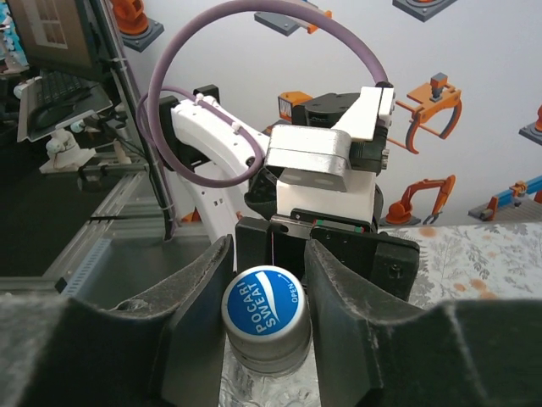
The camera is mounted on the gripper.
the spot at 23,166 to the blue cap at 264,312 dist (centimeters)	174
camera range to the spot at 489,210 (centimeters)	88
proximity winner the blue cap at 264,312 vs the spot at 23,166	blue cap at 264,312
